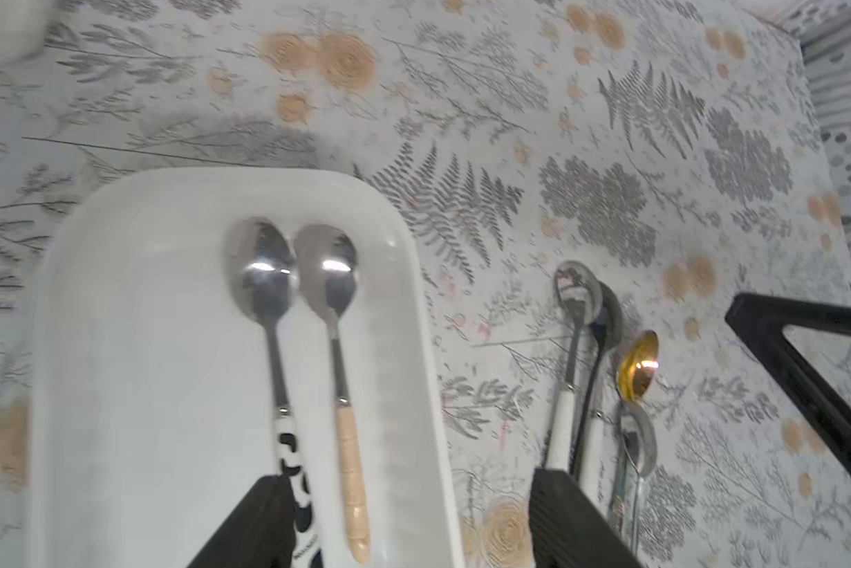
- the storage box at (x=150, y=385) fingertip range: 7.5 in.
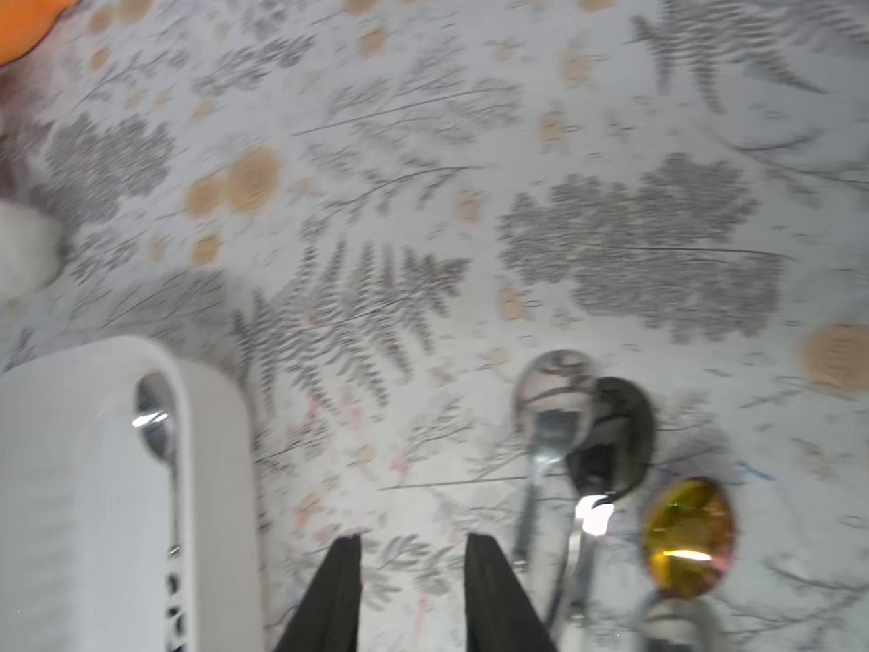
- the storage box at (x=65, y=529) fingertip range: 12.2 in.
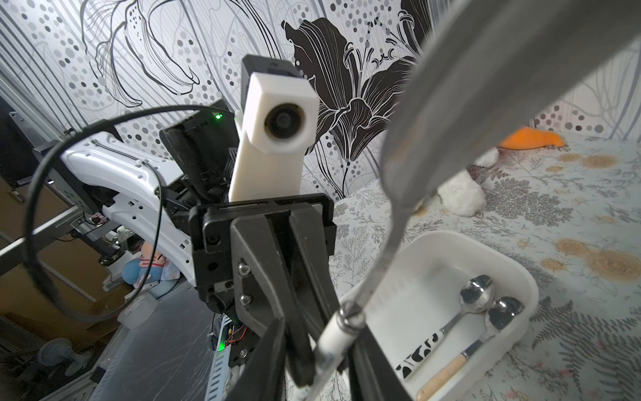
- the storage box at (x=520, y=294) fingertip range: 12.1 in.
